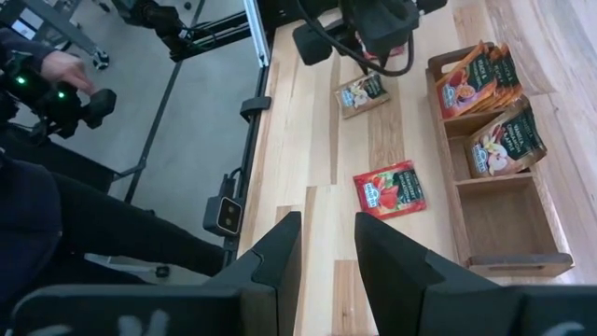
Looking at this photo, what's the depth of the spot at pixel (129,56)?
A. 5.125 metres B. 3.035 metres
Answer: B
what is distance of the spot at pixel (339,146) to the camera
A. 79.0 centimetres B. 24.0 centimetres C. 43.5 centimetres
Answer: C
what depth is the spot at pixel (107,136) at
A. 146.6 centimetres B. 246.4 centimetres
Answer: B
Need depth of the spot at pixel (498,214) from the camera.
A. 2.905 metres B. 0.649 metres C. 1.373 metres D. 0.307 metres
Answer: D
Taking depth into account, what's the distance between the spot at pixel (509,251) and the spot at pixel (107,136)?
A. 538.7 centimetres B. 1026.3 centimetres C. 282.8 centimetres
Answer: C
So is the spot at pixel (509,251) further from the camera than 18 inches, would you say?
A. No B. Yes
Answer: A
